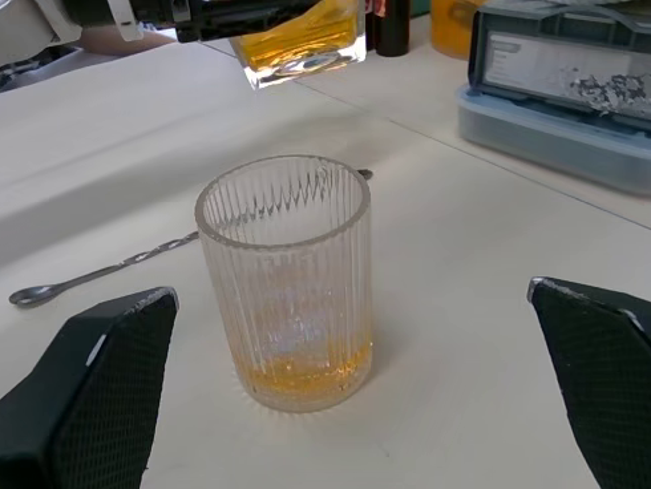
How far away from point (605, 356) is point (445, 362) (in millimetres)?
174

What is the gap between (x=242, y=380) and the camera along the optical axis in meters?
0.239

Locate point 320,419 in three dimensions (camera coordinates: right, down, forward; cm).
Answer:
(-0.2, 7.7, 22.8)

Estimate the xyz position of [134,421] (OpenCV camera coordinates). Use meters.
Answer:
(-0.029, 0.027, 0.077)

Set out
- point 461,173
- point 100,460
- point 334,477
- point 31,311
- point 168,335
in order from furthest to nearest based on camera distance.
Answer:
1. point 461,173
2. point 31,311
3. point 334,477
4. point 168,335
5. point 100,460

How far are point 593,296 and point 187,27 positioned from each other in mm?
278

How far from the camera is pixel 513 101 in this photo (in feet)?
1.320

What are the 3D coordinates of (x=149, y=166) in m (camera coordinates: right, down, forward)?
(-0.142, -0.062, 0.417)

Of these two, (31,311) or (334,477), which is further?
(31,311)

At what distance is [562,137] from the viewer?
0.360 meters

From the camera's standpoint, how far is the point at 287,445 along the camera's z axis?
0.719 ft

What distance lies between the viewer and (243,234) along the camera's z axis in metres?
0.229

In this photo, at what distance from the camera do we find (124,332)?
0.073m

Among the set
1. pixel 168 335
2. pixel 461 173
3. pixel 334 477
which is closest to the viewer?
pixel 168 335

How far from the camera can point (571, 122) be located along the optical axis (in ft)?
1.192

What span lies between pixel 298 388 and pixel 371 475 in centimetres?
4.5

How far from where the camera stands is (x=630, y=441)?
0.074 metres

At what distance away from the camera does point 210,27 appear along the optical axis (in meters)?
0.305

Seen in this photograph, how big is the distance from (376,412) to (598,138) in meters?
0.238

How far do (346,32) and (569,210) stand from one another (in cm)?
18.8

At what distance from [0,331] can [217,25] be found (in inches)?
8.35

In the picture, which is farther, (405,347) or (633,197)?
(633,197)
